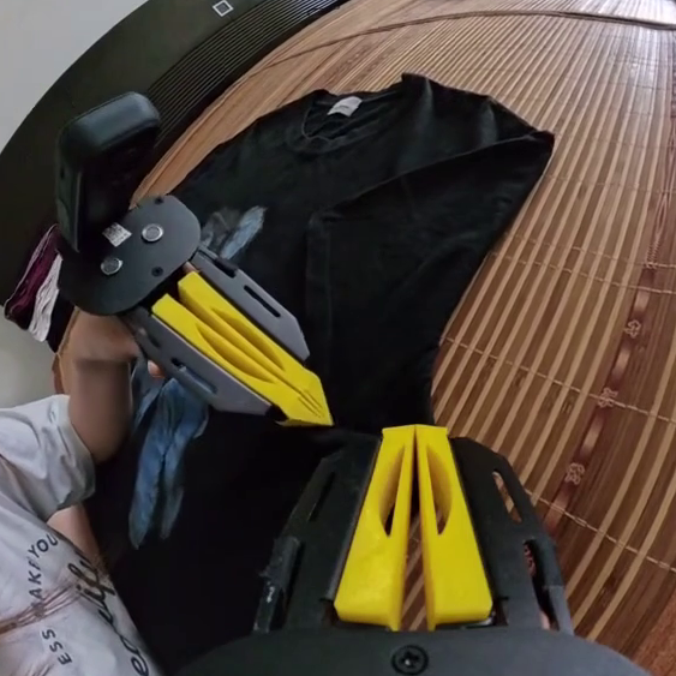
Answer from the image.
Any idea how far the spot at pixel (672,417) is from the spot at pixel (209,576) (inches)? Number only.
17.7
Find the distance between the spot at pixel (369,281) and the camera. (Unit: inches) Number only.
12.9
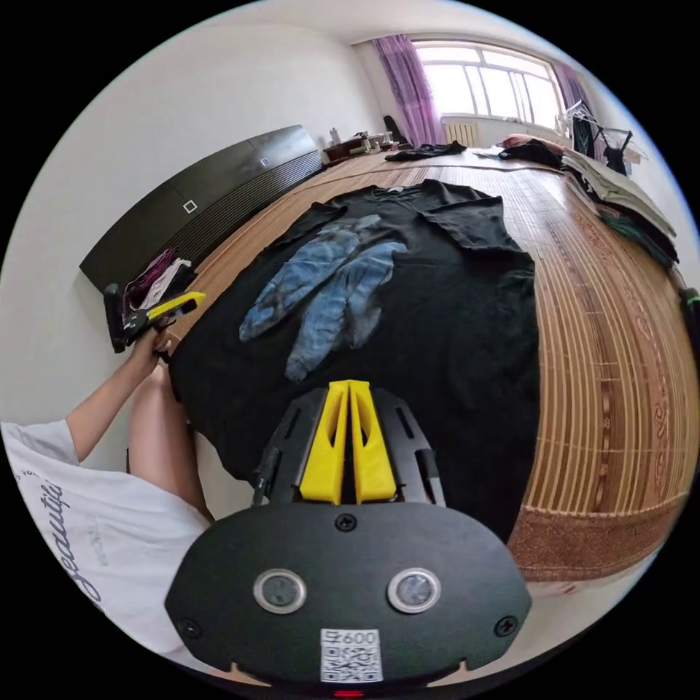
Any idea how far the spot at pixel (227,232) is from the spot at pixel (414,365) (inches)? Number only.
76.0
Find the distance between the spot at pixel (414,365) and the camera. (Unit: inches) Number only.
10.3
